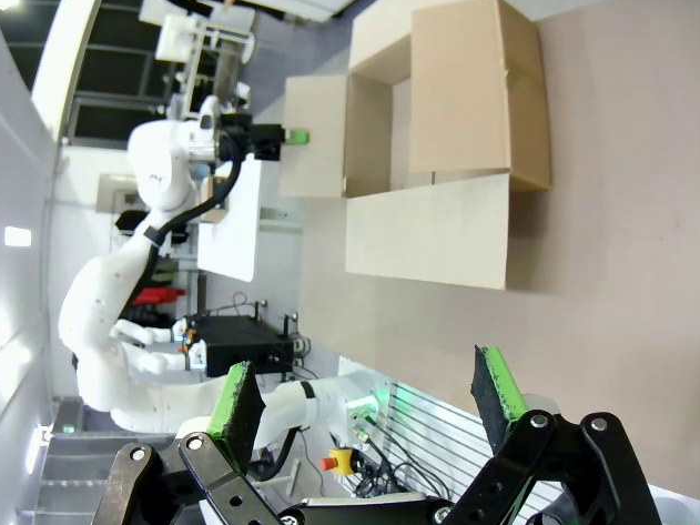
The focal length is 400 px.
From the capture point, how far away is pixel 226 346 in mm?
2489

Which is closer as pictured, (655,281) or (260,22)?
(655,281)

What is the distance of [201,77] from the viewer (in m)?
4.74

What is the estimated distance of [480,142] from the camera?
435mm

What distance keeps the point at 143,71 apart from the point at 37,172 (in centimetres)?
237.3

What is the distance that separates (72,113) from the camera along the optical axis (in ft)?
16.22

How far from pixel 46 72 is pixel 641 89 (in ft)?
21.74

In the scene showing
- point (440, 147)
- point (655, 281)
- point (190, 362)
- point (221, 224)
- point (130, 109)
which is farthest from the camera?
point (130, 109)

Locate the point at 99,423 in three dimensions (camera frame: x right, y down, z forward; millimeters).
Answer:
(-3028, 1921, 3956)

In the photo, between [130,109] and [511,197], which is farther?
[130,109]

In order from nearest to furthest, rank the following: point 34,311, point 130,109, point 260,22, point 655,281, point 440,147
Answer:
1. point 655,281
2. point 440,147
3. point 34,311
4. point 260,22
5. point 130,109

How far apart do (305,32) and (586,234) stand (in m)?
3.64

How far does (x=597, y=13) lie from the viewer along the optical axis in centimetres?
39.5

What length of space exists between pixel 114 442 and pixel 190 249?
9.604 feet

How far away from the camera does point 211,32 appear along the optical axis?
438.6 cm

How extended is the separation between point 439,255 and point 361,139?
319 millimetres

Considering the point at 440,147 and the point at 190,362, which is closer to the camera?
the point at 440,147

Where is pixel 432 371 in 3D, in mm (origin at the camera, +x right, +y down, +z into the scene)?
(137, 181, 652)

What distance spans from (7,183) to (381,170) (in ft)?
12.89

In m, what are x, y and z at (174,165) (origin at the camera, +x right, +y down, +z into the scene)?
(-0.321, -0.179, 0.683)

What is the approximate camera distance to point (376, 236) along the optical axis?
633 millimetres

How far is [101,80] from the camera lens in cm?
490.9

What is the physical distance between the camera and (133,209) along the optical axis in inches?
224.47
